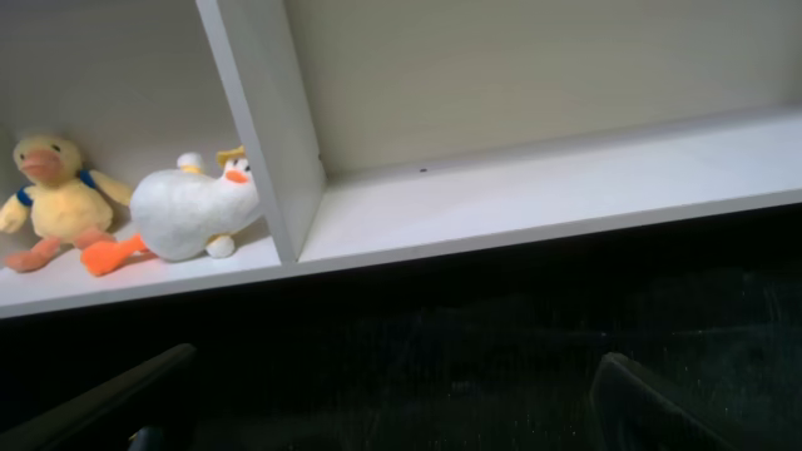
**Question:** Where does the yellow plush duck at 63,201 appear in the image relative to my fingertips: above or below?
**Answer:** In the image, the yellow plush duck at 63,201 is above the fingertips.

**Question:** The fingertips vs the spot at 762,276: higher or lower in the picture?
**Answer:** In the picture, the fingertips appear lower than the spot at 762,276.

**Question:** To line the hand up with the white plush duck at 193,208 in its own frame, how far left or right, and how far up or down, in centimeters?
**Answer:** The gripper should go 16.7 centimeters to the left and 6.5 centimeters down.

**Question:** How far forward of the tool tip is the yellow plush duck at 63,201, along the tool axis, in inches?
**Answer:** Still 10.8 inches.

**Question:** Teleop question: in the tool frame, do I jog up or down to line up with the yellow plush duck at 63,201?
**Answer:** It's down.

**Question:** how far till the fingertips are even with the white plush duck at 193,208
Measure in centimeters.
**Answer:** About 21.7 centimeters along the axis.

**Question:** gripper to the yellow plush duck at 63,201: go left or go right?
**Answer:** I'd say left.

